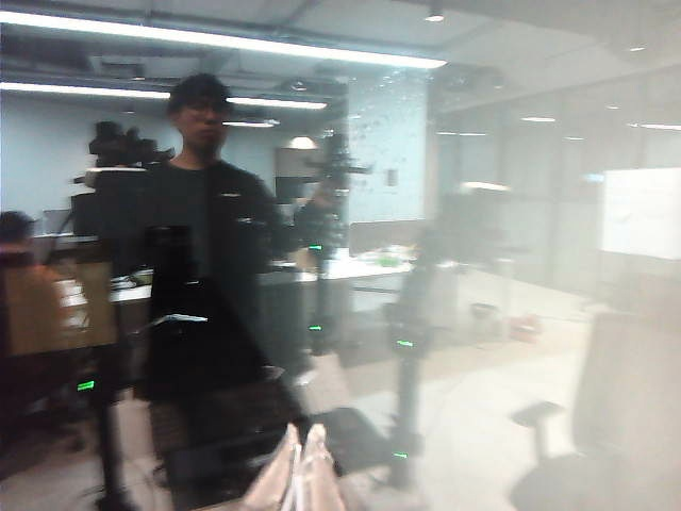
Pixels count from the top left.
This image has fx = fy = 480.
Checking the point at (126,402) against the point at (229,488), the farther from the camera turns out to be the point at (126,402).
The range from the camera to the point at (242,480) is 1.12 m.
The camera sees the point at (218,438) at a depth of 1.30 m.
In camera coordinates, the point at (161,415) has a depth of 1.35 m.
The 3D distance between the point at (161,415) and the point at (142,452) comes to 0.12 m.
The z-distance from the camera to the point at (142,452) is 1.24 m.
